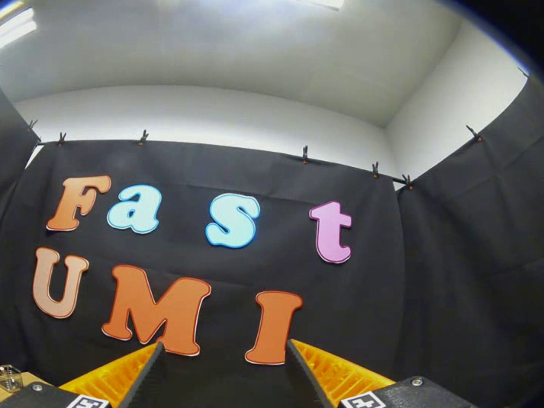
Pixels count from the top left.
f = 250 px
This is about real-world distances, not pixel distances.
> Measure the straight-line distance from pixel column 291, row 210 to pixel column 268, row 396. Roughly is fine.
I get 70 cm.
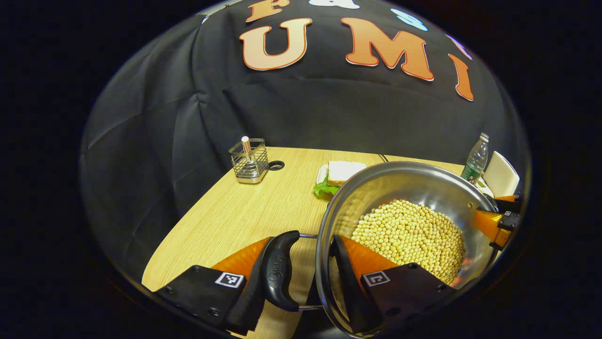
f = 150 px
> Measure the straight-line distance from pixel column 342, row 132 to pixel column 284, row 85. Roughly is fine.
I get 29 cm.
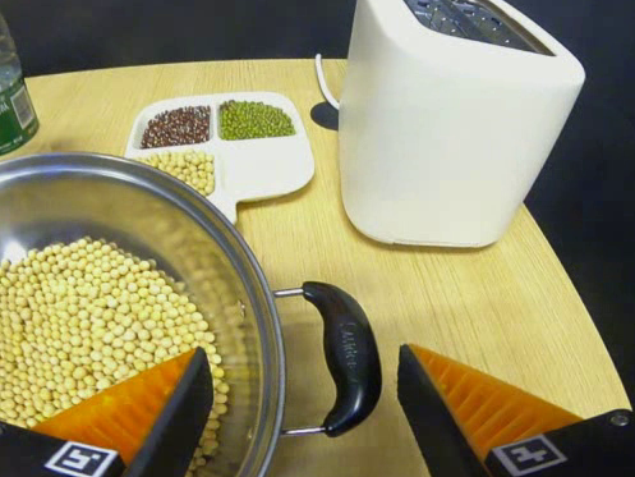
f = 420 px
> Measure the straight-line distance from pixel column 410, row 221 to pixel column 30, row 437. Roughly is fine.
I get 23 cm.
